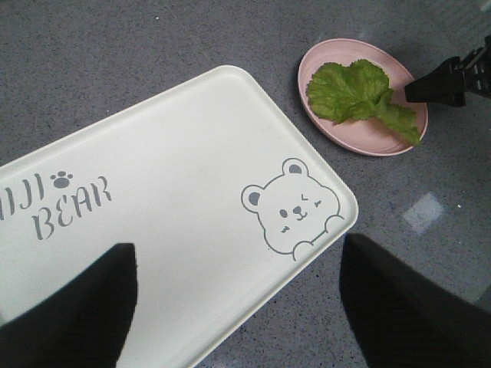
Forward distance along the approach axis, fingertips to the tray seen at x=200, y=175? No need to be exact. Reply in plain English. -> It's 31 cm.
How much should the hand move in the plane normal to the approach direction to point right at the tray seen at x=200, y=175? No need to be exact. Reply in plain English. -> It's 4 cm left and 10 cm down.
